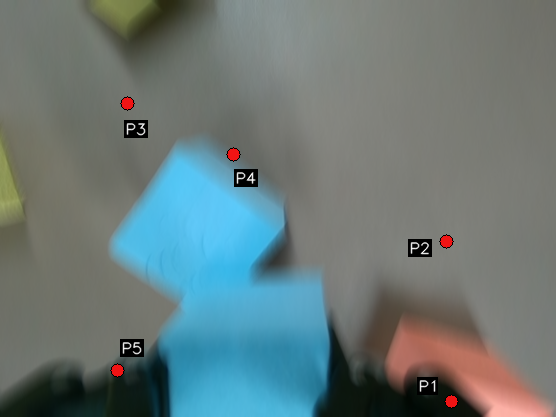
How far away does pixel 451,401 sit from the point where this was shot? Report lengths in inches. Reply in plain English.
Looks like 4 inches.
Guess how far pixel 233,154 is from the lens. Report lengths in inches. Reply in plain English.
The camera is 9 inches from pixel 233,154.
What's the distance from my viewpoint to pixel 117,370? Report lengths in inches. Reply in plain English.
Maybe 5 inches.
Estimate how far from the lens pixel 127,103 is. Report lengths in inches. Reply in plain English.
Somewhere near 9 inches.
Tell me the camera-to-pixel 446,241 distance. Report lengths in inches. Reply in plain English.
Approximately 9 inches.
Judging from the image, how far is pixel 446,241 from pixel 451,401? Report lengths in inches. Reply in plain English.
About 6 inches.
